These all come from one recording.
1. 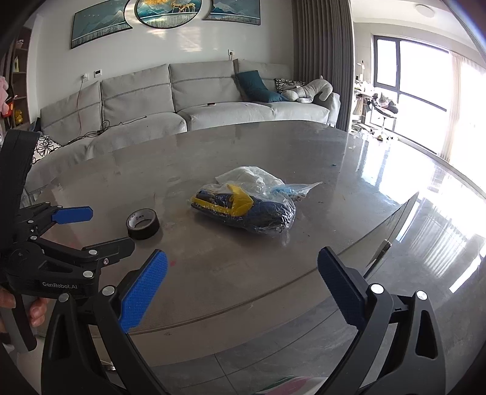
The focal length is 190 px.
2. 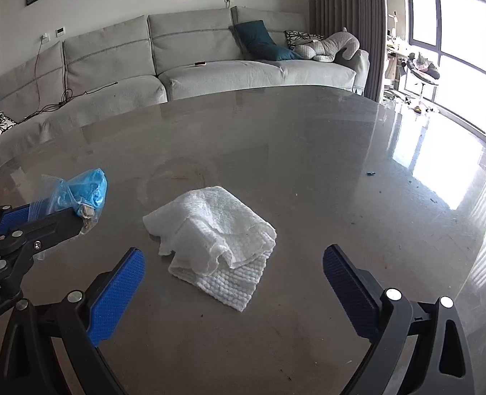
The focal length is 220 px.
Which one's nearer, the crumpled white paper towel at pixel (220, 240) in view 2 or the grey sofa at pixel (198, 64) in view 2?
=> The crumpled white paper towel is the nearer one.
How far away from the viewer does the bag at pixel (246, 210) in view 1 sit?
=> It's 22.5 cm away.
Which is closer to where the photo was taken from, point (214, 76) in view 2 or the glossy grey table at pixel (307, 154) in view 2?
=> It looks like the glossy grey table at pixel (307, 154) in view 2 is nearer.
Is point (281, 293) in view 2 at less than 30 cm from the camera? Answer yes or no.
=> yes
